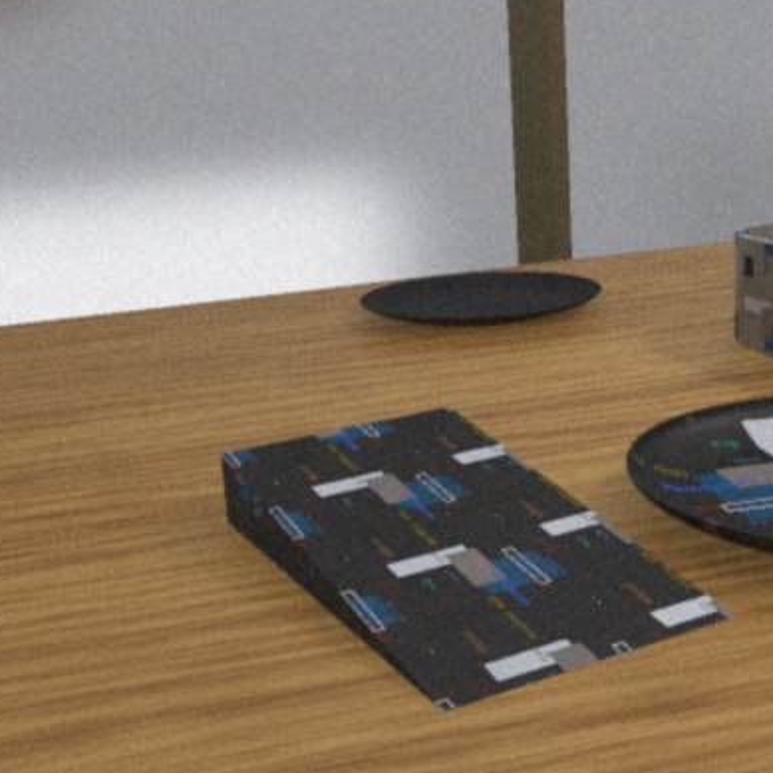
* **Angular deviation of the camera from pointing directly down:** 75°
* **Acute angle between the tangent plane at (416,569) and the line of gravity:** 81°
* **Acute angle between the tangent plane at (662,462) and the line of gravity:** 63°
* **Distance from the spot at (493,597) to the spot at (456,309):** 21.5 inches
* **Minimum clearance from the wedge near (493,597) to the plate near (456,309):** 11.4 inches
